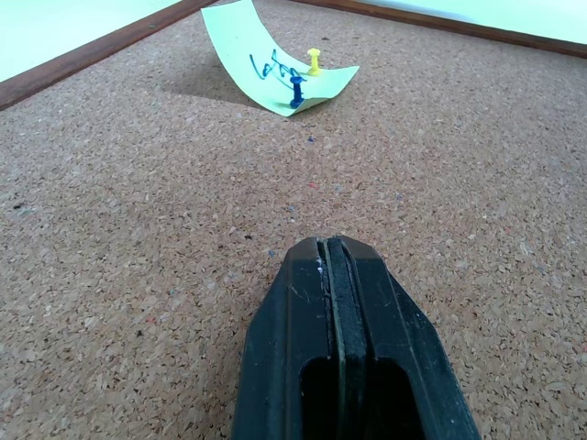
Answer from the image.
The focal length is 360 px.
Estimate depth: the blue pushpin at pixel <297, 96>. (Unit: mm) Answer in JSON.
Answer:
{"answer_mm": 175}
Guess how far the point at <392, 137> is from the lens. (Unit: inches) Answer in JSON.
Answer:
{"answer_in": 6.3}
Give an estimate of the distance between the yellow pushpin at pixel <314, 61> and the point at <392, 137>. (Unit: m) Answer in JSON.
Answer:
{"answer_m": 0.068}
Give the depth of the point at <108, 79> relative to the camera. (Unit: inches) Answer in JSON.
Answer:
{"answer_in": 7.1}
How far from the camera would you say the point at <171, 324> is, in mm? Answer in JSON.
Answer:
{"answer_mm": 95}
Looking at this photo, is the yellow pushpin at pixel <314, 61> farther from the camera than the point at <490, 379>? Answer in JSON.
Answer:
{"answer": true}
